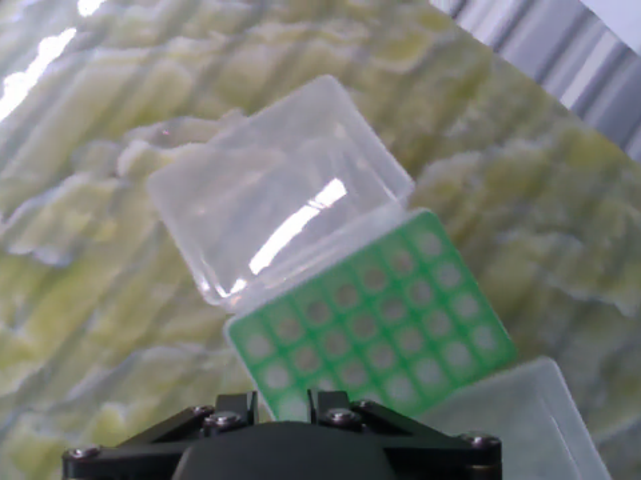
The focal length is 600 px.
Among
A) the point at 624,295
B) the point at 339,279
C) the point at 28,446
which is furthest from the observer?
the point at 624,295

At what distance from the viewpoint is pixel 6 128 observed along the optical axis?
421 mm

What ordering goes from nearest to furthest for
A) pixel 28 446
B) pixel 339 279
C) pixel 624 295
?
pixel 339 279
pixel 28 446
pixel 624 295

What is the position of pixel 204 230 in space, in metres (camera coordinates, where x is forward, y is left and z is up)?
(0.425, 0.082, 0.007)

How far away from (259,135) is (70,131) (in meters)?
0.135

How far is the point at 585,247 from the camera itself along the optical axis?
45.1 cm

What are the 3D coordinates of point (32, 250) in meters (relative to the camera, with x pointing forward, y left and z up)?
(0.419, 0.203, -0.007)

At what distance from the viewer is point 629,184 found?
456 millimetres

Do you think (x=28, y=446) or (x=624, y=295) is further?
(x=624, y=295)

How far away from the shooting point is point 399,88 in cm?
44.5

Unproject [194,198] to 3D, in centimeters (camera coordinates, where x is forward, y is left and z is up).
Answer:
(42.5, 9.0, 3.0)

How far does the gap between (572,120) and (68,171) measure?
36.8 centimetres

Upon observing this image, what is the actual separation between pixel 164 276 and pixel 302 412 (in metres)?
0.176

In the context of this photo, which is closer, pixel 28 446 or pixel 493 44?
pixel 28 446

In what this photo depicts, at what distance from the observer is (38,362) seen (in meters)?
0.416

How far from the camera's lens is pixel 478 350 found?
30.6 centimetres

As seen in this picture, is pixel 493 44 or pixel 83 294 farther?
pixel 493 44

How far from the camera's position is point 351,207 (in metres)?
0.432

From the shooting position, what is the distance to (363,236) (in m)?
0.306

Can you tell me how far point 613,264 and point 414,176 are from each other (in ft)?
0.520

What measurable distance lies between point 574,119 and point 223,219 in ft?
0.880

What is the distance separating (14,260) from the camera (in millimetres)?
418

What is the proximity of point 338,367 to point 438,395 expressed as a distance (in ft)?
0.171
